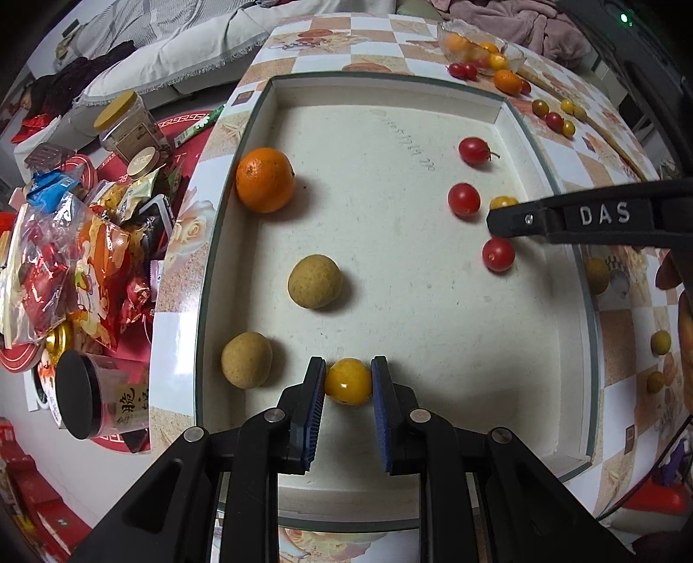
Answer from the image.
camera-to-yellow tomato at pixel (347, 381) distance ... 10.8 cm.
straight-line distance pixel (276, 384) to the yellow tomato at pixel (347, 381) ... 4.4 cm.
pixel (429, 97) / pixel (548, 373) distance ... 23.4 cm.
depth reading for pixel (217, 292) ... 12.1 cm.
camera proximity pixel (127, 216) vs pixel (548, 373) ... Pixel (548, 373).
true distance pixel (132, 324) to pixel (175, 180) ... 20.9 cm.
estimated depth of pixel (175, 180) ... 29.3 cm.
